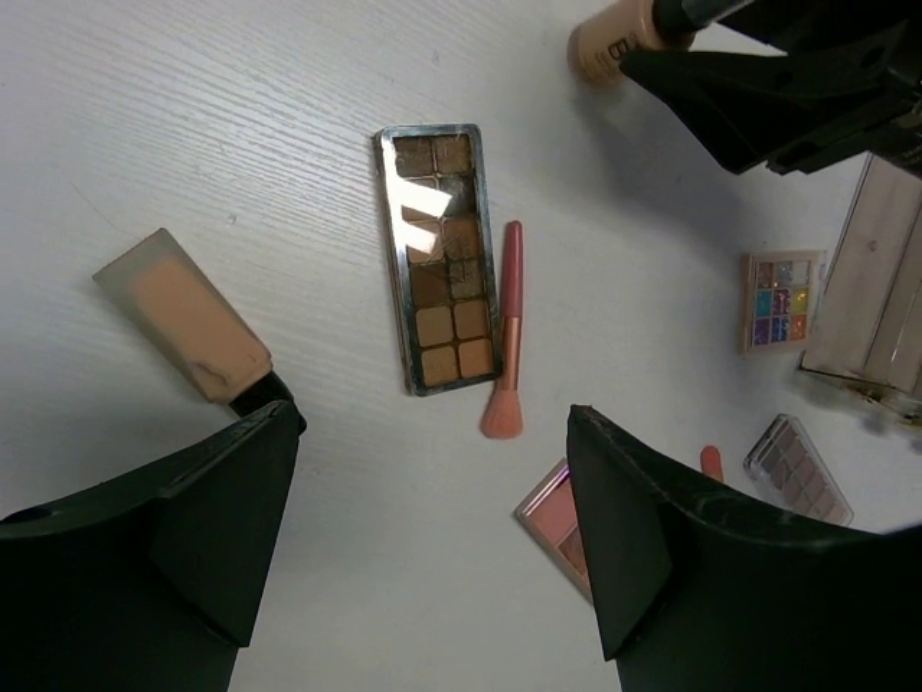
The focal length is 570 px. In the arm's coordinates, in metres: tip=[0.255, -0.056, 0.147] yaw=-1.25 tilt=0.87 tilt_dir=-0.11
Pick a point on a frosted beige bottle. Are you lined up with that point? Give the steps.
Frosted beige bottle: at (623, 29)
Going straight down, the gripper lands at: (316, 356)
Error right in the picture: about 0.135 m
Error up in the picture: about 0.153 m
Picture right, in the arm's axes = (cos(yaw), sin(yaw)) = (cos(-1.25), sin(-1.25)) = (0.315, -0.949)
Picture up, in the arm's axes = (-sin(yaw), cos(yaw)) = (0.949, 0.315)
Move = error right * picture right + error up * picture up = 0.135 * (0.315, -0.949) + 0.153 * (0.949, 0.315) = (0.188, -0.080) m
Target = tip + move = (0.255, -0.056) + (0.188, -0.080) = (0.443, -0.136) m
Length of the move = sqrt(0.188^2 + (-0.080)^2) = 0.204 m
Lined up (within 0.02 m)? 0.204 >= 0.02, so no
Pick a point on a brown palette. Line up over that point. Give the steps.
Brown palette: at (430, 165)
Going straight down, the gripper lands at: (316, 356)
Error right in the picture: about 0.056 m
Error up in the picture: about 0.092 m
Picture right, in the arm's axes = (cos(yaw), sin(yaw)) = (cos(-1.25), sin(-1.25)) = (0.315, -0.949)
Picture up, in the arm's axes = (-sin(yaw), cos(yaw)) = (0.949, 0.315)
Move = error right * picture right + error up * picture up = 0.056 * (0.315, -0.949) + 0.092 * (0.949, 0.315) = (0.105, -0.024) m
Target = tip + move = (0.255, -0.056) + (0.105, -0.024) = (0.360, -0.080) m
Length of the move = sqrt(0.105^2 + (-0.024)^2) = 0.108 m
Lined up already (within 0.02 m)? 0.108 >= 0.02, so no
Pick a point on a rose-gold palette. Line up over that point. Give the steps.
Rose-gold palette: at (545, 512)
Going straight down, the gripper lands at: (316, 356)
Error right in the picture: about 0.129 m
Error up in the picture: about -0.099 m
Picture right, in the arm's axes = (cos(yaw), sin(yaw)) = (cos(-1.25), sin(-1.25)) = (0.315, -0.949)
Picture up, in the arm's axes = (-sin(yaw), cos(yaw)) = (0.949, 0.315)
Move = error right * picture right + error up * picture up = 0.129 * (0.315, -0.949) + (-0.099) * (0.949, 0.315) = (-0.053, -0.154) m
Target = tip + move = (0.255, -0.056) + (-0.053, -0.154) = (0.202, -0.210) m
Length of the move = sqrt((-0.053)^2 + (-0.154)^2) = 0.163 m
Lined up already (within 0.02 m)? 0.163 >= 0.02, so no
